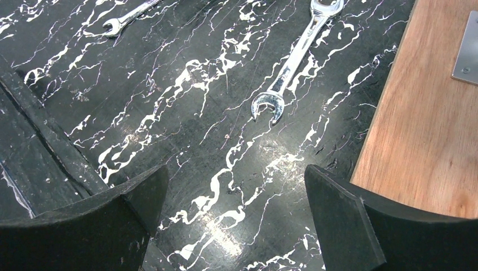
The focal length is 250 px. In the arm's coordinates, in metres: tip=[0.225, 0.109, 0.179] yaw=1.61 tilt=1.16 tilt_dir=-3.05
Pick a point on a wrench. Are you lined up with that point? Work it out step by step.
Wrench: pixel (269, 98)
Where the gripper would land if lowered vertically: (252, 189)
Offset right in the picture: about 0.027 m
Offset up in the picture: about 0.117 m
Picture right, in the arm's axes = (cos(yaw), sin(yaw)) = (cos(1.61), sin(1.61)) = (-0.039, 0.999)
Picture up, in the arm's axes = (-sin(yaw), cos(yaw)) = (-0.999, -0.039)
Move = offset right * picture right + offset up * picture up = 0.027 * (-0.039, 0.999) + 0.117 * (-0.999, -0.039) = (-0.118, 0.022) m
Goal = tip + move = (0.225, 0.109) + (-0.118, 0.022) = (0.107, 0.131) m
Distance to move = sqrt((-0.118)^2 + 0.022^2) = 0.120 m
Lined up (within 0.02 m)? 0.120 >= 0.02, so no
